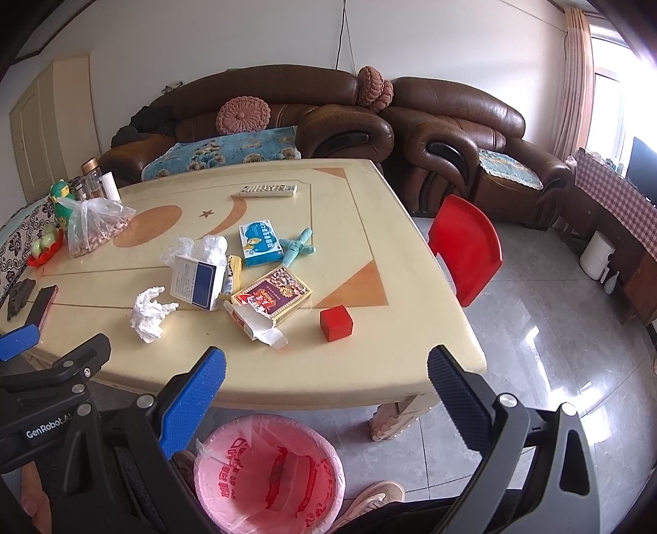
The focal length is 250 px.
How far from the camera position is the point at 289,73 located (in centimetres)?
132.1

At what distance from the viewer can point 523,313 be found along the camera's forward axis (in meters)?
0.890

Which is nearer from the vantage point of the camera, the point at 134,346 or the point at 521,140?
the point at 134,346

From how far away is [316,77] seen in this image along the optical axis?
134.5 centimetres

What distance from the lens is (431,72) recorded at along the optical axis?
1413mm

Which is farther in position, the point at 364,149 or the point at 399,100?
the point at 399,100

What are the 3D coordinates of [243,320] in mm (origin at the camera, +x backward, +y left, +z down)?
(-279, 95, 50)

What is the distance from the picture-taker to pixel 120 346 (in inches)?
10.49

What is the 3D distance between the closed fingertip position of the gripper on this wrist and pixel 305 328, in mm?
185

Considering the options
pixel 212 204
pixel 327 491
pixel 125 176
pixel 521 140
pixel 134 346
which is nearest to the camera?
pixel 134 346

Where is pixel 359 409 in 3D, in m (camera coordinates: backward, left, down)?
(-0.653, -0.098, 0.381)

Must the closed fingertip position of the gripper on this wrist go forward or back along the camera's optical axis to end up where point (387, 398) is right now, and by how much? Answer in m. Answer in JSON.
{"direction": "forward", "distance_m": 0.130}

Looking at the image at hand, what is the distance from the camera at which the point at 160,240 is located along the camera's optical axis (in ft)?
1.497

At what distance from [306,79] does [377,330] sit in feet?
5.841

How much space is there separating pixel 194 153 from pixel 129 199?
62.7cm

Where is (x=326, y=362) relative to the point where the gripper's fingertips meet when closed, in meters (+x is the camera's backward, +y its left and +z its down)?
(-0.146, 0.000, 0.060)

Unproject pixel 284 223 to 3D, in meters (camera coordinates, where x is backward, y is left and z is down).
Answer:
(-0.492, 0.081, -0.108)

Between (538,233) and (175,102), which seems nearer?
(175,102)

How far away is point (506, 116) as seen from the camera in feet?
4.591

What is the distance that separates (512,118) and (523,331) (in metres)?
1.873

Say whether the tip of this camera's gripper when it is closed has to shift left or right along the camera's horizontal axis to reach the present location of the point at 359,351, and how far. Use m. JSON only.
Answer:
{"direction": "right", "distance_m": 0.039}

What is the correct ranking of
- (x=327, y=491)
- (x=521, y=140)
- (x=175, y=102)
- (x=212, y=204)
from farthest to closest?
(x=521, y=140) → (x=175, y=102) → (x=212, y=204) → (x=327, y=491)

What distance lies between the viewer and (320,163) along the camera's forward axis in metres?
0.782

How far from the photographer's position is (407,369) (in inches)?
10.56

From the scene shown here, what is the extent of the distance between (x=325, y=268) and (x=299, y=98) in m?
1.593

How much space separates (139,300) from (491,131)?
2338 mm

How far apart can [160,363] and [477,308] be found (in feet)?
3.543
